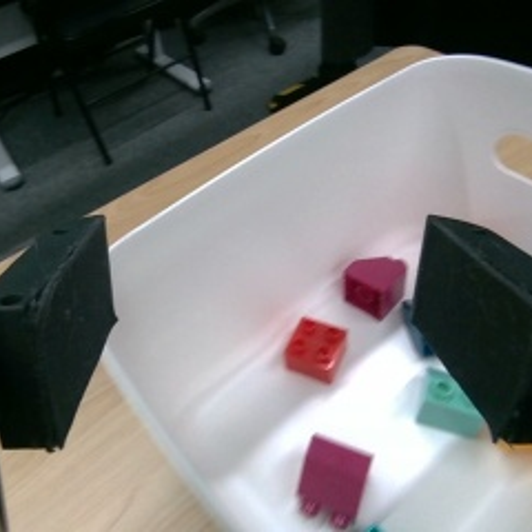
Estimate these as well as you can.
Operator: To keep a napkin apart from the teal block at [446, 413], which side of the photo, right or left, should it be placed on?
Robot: Left.
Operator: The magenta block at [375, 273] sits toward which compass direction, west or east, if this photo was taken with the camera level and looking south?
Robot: West.
